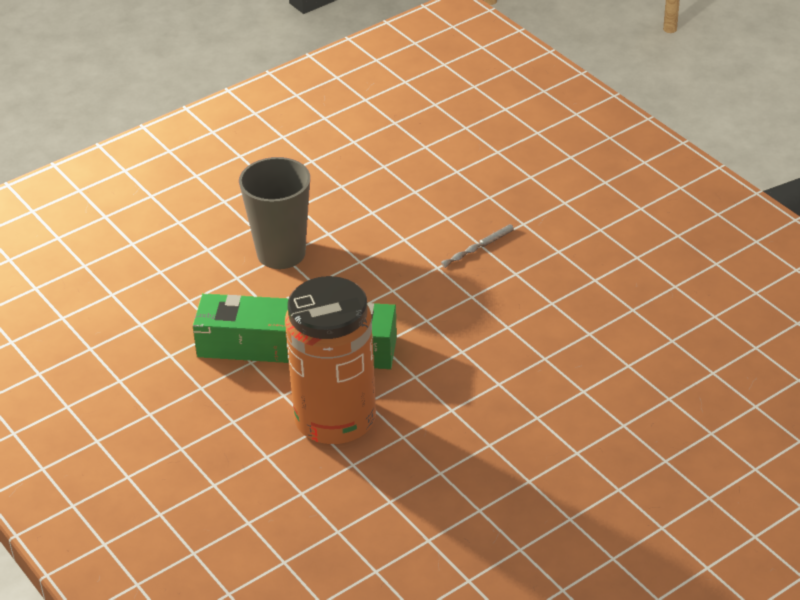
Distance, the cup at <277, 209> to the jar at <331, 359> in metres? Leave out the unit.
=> 0.25
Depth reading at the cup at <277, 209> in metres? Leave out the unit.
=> 1.78
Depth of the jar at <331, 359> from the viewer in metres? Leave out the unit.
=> 1.58
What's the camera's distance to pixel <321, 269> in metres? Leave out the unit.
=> 1.84
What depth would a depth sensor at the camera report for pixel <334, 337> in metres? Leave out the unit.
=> 1.57
